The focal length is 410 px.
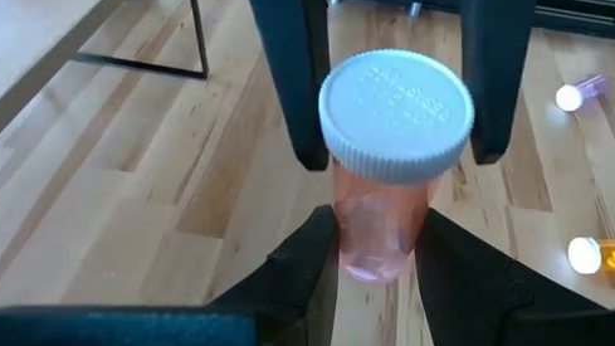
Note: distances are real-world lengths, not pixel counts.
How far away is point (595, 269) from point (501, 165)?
11.7 cm

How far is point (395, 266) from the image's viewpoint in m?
0.101

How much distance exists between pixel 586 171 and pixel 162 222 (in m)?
0.381

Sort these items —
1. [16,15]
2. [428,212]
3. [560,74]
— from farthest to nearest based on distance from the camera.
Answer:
1. [560,74]
2. [16,15]
3. [428,212]

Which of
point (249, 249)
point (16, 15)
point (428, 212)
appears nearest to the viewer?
point (428, 212)

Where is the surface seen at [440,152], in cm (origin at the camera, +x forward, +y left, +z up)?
(6.2, -2.1, 0.3)

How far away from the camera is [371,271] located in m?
0.104

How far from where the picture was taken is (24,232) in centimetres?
31.5

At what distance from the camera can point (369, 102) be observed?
0.068 m

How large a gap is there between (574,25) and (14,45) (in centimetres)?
59.8

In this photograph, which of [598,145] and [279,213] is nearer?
[279,213]

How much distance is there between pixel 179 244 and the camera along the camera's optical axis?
0.312 meters

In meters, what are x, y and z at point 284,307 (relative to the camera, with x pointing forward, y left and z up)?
(0.059, 0.003, -0.019)

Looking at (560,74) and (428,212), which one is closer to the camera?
(428,212)

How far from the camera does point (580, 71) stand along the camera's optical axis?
18.18 inches

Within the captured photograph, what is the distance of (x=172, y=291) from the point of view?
0.291m

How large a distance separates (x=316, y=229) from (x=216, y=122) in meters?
0.315

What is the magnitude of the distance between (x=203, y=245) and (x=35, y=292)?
0.108 m

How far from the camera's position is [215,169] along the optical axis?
0.354m

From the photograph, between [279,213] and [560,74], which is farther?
[560,74]

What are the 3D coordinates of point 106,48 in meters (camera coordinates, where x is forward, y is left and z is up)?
(0.448, 0.213, 0.133)

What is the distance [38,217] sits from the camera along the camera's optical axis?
0.322 metres

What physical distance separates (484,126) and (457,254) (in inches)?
1.23
